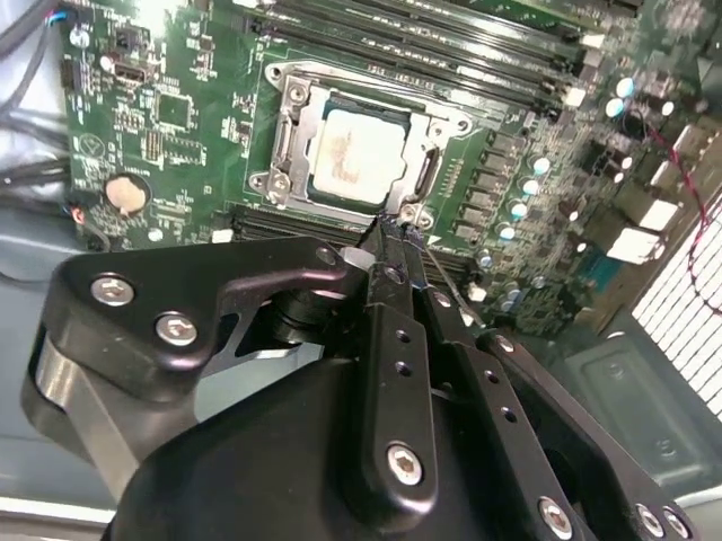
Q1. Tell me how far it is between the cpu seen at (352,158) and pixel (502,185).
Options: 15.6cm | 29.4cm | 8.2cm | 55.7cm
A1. 8.2cm

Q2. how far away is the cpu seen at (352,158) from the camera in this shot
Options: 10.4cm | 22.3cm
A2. 22.3cm

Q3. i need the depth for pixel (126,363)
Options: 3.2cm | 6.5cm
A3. 6.5cm

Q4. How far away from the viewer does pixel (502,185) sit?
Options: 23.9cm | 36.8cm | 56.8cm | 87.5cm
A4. 23.9cm

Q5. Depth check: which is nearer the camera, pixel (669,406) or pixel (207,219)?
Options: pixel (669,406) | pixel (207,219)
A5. pixel (669,406)

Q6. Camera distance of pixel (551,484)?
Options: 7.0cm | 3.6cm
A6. 7.0cm

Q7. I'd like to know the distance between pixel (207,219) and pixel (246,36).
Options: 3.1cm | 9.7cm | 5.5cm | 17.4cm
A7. 9.7cm

